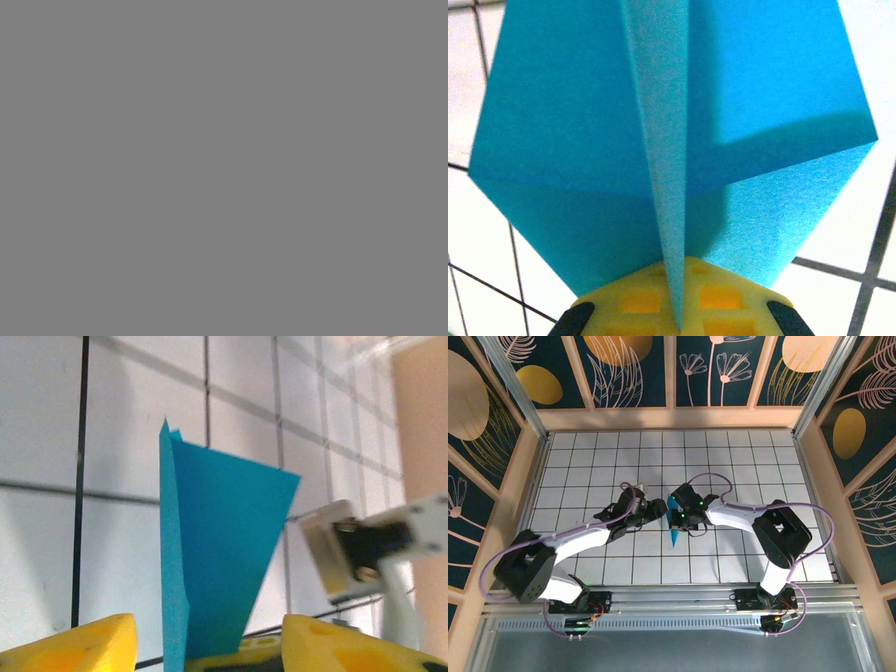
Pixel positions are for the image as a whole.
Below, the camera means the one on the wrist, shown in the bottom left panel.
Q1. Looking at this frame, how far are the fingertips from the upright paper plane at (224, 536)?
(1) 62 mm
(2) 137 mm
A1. (1) 62 mm

